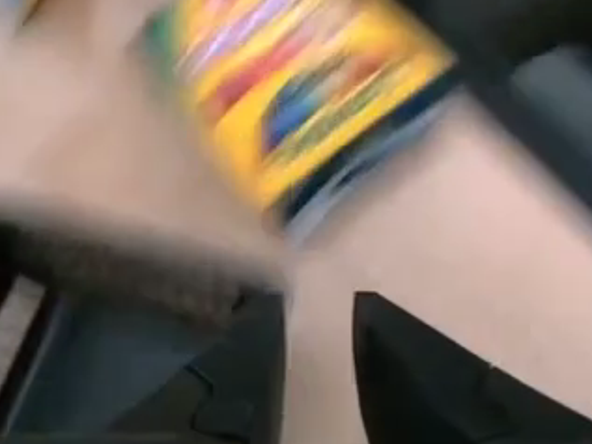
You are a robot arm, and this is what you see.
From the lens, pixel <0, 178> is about 0.246 m away.
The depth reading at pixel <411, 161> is 0.213 m.
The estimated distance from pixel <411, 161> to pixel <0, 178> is 0.167 m.
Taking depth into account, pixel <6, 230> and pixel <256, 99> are 0.090 m apart.
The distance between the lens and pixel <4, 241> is 0.184 m.
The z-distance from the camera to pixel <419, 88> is 0.196 m.
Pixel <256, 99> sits 0.205 m from the camera.
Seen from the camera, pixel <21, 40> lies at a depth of 0.276 m.
